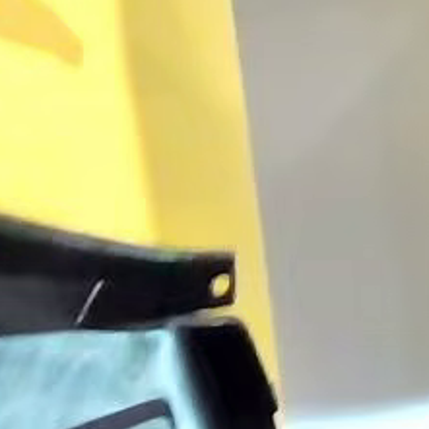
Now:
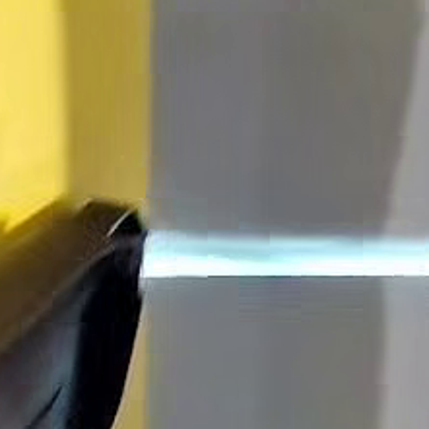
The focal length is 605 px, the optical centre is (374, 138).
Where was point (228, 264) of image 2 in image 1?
out of view
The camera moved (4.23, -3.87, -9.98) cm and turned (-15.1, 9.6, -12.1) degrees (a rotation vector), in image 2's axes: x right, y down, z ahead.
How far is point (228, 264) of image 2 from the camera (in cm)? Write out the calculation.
In image 1: out of view, so can't triangulate
Estimated depth ≈ 83.3 cm
